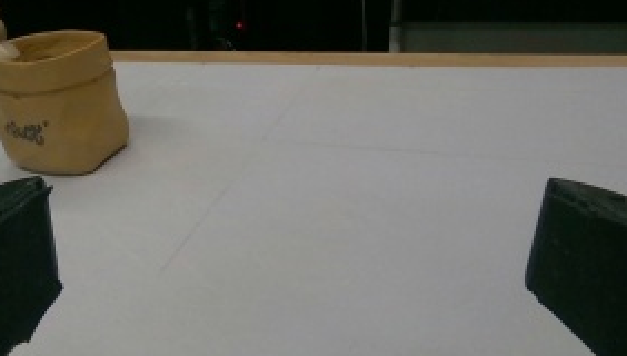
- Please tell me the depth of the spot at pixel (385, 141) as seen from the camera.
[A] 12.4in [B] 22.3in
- [A]
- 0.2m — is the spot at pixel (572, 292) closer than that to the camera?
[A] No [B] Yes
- [B]
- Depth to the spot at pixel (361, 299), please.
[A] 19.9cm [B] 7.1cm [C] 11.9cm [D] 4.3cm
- [A]
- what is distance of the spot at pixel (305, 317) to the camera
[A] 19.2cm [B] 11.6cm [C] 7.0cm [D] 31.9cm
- [A]
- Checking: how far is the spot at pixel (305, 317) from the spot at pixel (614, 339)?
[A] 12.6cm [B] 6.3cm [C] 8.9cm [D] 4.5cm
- [A]
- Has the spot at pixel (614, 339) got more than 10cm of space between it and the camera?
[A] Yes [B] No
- [B]
